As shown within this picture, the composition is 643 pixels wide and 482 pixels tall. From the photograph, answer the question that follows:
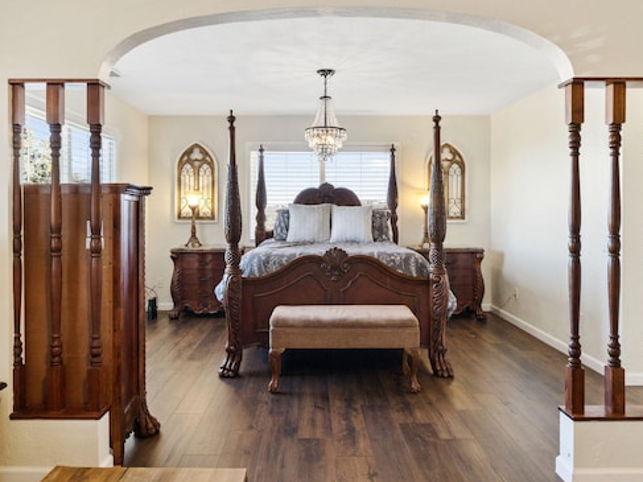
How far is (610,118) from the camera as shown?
2225mm

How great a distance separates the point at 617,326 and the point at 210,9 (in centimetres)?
237

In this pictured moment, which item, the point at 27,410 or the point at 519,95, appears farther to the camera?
the point at 519,95

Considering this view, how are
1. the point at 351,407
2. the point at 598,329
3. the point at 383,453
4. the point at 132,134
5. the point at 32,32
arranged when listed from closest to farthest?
the point at 32,32 → the point at 383,453 → the point at 351,407 → the point at 598,329 → the point at 132,134

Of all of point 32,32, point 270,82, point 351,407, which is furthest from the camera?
point 270,82

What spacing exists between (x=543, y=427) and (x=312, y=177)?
4.15 m

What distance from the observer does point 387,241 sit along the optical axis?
5577 mm

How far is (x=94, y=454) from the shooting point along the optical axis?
6.96ft

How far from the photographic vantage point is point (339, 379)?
12.2ft

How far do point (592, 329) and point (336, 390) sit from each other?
221 cm

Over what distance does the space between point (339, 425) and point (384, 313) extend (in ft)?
3.17

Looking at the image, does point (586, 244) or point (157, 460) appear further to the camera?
point (586, 244)

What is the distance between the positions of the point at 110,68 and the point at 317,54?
204 cm

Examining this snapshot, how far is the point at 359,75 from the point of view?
4.48m

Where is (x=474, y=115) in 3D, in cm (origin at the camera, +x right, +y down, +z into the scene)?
(199, -163, 627)

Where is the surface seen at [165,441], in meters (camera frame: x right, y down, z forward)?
(-0.87, 1.12, 2.66)

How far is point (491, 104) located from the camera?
225 inches

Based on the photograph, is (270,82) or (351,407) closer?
(351,407)

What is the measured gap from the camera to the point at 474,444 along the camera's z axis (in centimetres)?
268

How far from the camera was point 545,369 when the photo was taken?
13.2 ft

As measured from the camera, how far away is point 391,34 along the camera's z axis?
3.49 metres

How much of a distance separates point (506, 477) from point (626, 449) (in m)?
0.55

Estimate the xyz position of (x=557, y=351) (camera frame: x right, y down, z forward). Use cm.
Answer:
(218, 102, 453)
